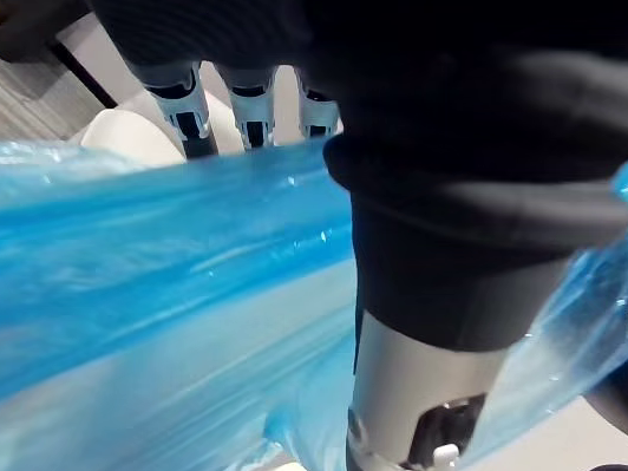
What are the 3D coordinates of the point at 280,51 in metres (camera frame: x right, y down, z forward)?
(-0.006, -0.035, 0.068)

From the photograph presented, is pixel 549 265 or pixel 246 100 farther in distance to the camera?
pixel 246 100

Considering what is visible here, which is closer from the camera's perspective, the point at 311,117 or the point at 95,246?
the point at 95,246

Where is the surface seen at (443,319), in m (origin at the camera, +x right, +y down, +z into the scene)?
(0.020, 0.013, 0.055)

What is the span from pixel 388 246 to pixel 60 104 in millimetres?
1366

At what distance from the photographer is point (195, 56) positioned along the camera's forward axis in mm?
87

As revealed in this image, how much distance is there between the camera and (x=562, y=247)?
61 mm

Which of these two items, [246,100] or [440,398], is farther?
[246,100]

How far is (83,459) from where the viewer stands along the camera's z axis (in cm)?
15.6

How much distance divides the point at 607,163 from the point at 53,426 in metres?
0.149

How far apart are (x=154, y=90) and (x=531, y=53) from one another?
0.111m

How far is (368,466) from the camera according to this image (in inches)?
2.97

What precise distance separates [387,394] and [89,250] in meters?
0.087

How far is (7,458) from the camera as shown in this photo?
14.4 centimetres

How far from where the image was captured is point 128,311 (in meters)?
0.105

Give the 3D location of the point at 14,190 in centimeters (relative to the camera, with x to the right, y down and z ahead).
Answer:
(-7.8, -1.2, 9.7)

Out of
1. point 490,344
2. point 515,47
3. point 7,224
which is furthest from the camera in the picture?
point 7,224

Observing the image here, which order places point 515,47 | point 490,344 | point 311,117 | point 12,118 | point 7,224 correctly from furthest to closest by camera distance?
1. point 12,118
2. point 311,117
3. point 7,224
4. point 490,344
5. point 515,47

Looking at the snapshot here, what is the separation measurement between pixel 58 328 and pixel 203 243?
0.043 meters

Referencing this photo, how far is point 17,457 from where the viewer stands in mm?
146

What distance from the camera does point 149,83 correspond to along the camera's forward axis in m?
0.112

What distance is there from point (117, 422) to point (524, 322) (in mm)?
118

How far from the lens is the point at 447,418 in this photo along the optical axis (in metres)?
0.079
